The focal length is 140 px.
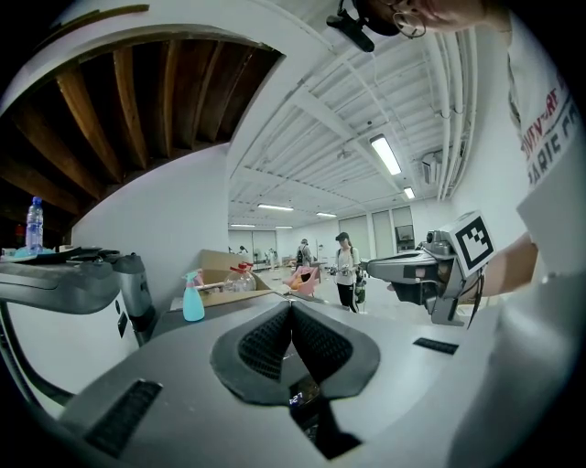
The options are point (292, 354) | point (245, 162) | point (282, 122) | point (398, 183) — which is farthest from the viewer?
point (398, 183)

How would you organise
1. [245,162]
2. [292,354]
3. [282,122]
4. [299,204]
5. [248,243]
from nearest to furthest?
[292,354] < [282,122] < [245,162] < [299,204] < [248,243]

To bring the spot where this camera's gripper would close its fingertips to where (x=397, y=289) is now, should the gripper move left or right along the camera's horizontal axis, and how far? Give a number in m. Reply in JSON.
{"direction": "right", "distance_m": 0.156}

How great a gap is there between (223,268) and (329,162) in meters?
2.455

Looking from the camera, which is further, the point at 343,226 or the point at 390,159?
the point at 343,226

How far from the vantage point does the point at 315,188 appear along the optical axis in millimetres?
3510

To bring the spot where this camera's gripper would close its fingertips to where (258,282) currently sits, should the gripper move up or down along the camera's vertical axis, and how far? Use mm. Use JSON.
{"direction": "down", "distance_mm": 433}

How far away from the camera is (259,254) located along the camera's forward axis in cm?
502.0

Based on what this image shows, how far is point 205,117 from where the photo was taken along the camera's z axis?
38.80 inches

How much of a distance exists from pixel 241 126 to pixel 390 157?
194.8 cm

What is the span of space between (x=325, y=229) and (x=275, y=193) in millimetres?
2393

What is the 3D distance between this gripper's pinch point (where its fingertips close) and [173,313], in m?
0.677

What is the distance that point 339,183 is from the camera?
3.281 meters

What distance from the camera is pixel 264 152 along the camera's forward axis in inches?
78.55

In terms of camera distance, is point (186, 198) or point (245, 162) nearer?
point (186, 198)

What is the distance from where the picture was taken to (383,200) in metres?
4.109

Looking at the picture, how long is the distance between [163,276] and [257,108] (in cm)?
187.5

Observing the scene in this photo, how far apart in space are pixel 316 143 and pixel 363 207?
11.187 feet

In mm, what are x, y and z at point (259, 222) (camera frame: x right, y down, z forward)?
(-1109, -398, 4940)

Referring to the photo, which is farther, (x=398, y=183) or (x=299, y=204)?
(x=299, y=204)

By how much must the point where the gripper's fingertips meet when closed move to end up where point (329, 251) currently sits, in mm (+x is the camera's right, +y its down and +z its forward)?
(1387, 605, 4708)

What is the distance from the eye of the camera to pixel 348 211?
4678 millimetres

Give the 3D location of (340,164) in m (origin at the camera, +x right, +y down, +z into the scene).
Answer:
(0.981, -1.350, 2.467)

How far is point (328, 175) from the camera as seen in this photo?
2.935 m

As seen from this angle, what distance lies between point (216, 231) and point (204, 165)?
2.721 feet

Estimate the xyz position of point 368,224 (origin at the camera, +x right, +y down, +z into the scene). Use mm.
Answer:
(2742, -319, 4459)

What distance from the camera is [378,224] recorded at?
439.2 centimetres
